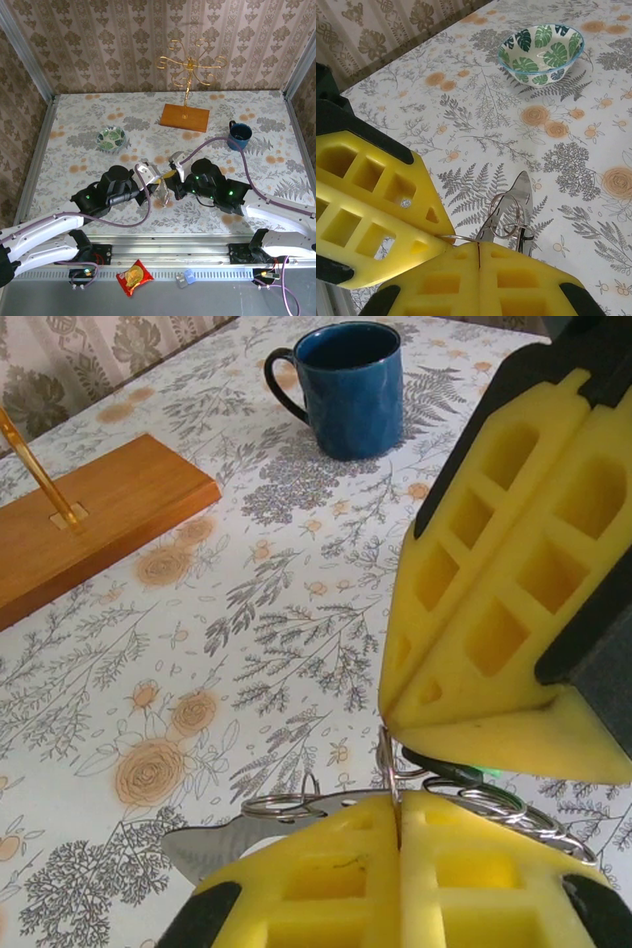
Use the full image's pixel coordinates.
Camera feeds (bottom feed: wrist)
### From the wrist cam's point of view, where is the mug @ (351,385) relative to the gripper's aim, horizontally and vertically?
The gripper is lined up with the mug @ (351,385) once it moves 3.5 centimeters to the left and 7.2 centimeters up.

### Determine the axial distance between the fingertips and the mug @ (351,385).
Looking down the gripper's axis, the fingertips are behind the mug @ (351,385) by 37.3 centimeters.

